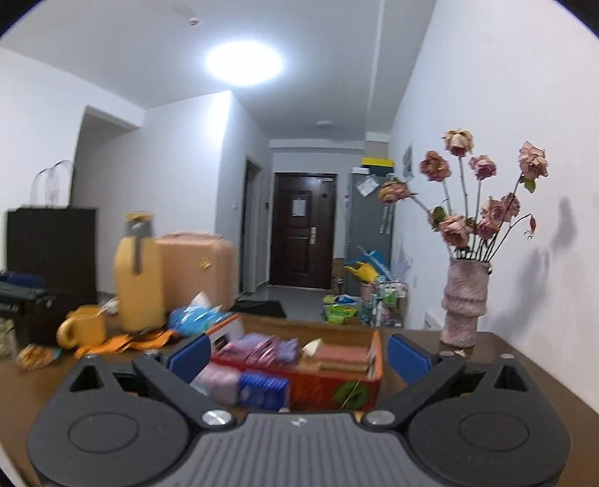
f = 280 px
Input: distance from camera to pixel (206, 50)?
[A] 8.5 m
[B] 1.9 m
[C] 4.0 m
[D] 0.9 m
Output: [B]
Input: What's the z-distance of pixel (358, 236) from the camera?
[A] 29.0 m
[B] 6.7 m
[C] 3.2 m
[D] 13.9 m
Output: [C]
Input: Work out how far pixel (228, 122) is from the camera's viewpoint.
[A] 2.0 m
[B] 1.4 m
[C] 2.9 m
Output: [C]
Input: Is the gap between the camera and pixel (392, 207) smaller than 5 m?
[A] No
[B] Yes
Output: [B]
Input: If I'm looking through this camera, how far away is pixel (102, 197)?
[A] 3.2 m
[B] 5.1 m
[C] 8.1 m
[D] 2.0 m
Output: [A]
